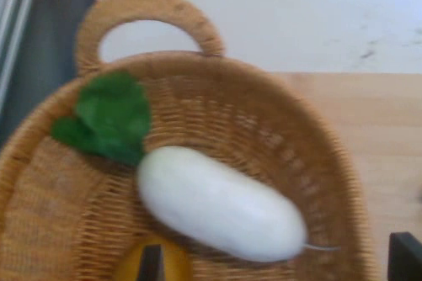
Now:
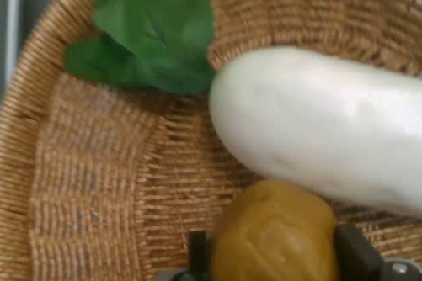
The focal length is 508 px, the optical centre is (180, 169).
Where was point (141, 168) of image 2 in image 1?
[86, 206]
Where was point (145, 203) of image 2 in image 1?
[83, 230]
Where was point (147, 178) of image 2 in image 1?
[89, 214]
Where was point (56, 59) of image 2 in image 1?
[45, 126]
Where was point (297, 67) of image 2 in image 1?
[191, 162]
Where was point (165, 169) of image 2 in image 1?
[102, 210]
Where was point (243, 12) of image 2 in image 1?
[170, 120]
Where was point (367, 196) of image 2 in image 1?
[217, 244]
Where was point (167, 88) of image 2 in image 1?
[113, 158]
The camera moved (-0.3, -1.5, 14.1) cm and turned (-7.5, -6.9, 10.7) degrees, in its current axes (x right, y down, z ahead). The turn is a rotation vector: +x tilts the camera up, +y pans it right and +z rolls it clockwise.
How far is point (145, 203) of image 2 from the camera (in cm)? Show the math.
Match in image 1: (83, 230)
Lens distortion: small
With the camera's turn undone = (83, 230) rotated by (7.5, 6.9, -10.7) degrees = (152, 174)
Shift in y = 174 - 203 = -29 px
Pixels from centre = 174 - 169 = 5 px
Depth = (focal length × move down - pixels from centre × move ahead) / shift = (508 × (-1.5) - 5 × 14.1) / (-29) = (-762 - 70.5) / (-29) = -832.5 / (-29) = 28.7 cm
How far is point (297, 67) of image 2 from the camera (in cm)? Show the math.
Match in image 1: (191, 162)
Lens distortion: small
With the camera's turn undone = (191, 162) rotated by (7.5, 6.9, -10.7) degrees = (245, 87)
Shift in x = 245 - 297 = -52 px
Pixels from centre = 245 - 180 = 65 px
Depth = (focal length × move right - pixels from centre × move ahead) / shift = (508 × (-0.3) - 65 × 14.1) / (-52) = (-152.4 - 916.5) / (-52) = -1068.9 / (-52) = 20.6 cm
